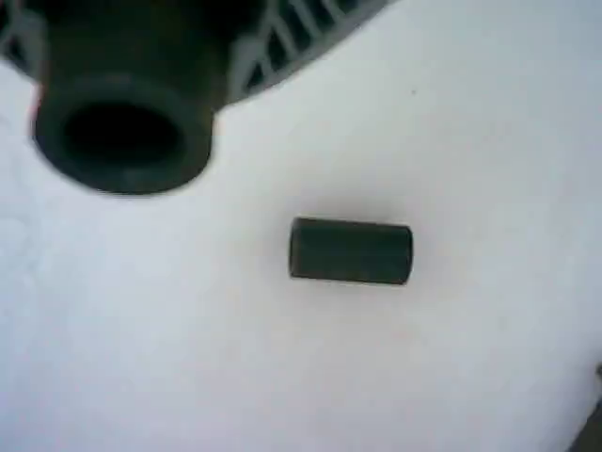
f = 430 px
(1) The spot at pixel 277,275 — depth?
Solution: 11.2 inches
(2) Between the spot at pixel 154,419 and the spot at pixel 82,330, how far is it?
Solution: 2.9 inches
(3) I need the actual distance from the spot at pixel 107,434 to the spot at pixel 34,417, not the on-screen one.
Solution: 1.9 inches
